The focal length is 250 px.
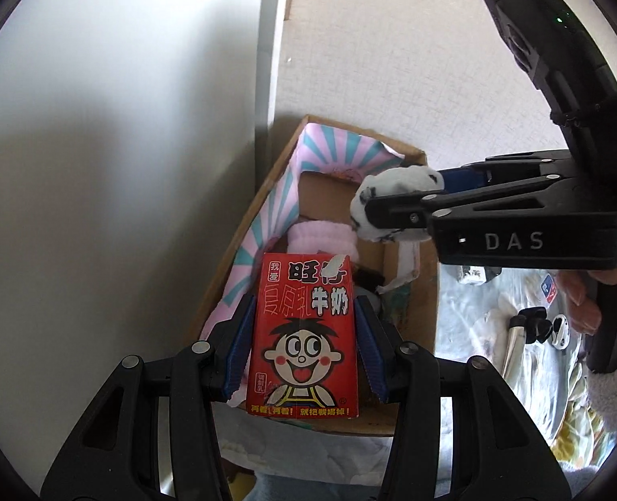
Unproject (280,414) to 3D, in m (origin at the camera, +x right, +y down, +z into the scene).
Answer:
(-0.010, 0.063, 0.080)

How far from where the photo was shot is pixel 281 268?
0.12m

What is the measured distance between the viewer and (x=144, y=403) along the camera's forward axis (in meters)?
0.05

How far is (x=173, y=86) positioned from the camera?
12.9 cm

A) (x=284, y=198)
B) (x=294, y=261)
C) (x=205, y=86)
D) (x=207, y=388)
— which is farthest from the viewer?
(x=284, y=198)

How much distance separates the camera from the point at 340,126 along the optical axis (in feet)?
0.99

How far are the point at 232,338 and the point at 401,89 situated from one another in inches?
11.93

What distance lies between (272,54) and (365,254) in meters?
0.26

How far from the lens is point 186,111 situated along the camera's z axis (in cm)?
15.4

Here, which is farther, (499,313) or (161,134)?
(499,313)

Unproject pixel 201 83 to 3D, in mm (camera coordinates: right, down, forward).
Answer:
(-85, -133, 152)

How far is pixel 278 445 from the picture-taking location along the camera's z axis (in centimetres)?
19.7

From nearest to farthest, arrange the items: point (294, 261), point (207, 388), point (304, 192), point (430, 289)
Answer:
point (207, 388) < point (294, 261) < point (430, 289) < point (304, 192)

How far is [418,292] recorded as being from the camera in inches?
8.52

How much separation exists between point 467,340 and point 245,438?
0.29 m

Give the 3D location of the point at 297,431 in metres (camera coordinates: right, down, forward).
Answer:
(-0.011, 0.188, 0.208)

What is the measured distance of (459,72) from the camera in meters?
0.18

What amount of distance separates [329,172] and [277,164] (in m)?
0.13

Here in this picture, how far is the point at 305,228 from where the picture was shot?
282 millimetres

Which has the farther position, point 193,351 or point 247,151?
point 247,151

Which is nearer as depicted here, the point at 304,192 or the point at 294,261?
the point at 294,261

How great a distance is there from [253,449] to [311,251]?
22.7 centimetres

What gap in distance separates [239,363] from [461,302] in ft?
1.05
